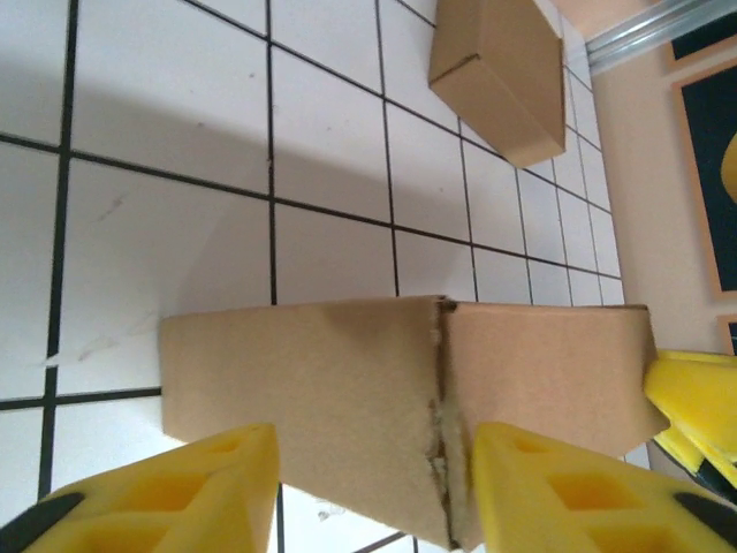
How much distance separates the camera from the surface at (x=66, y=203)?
18.5 cm

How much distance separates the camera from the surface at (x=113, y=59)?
20.7 cm

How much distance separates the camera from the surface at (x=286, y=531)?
22.8 cm

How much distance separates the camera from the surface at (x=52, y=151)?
18.4 cm

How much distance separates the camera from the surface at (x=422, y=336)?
9.4 cm

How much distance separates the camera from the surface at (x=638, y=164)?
69.5 cm

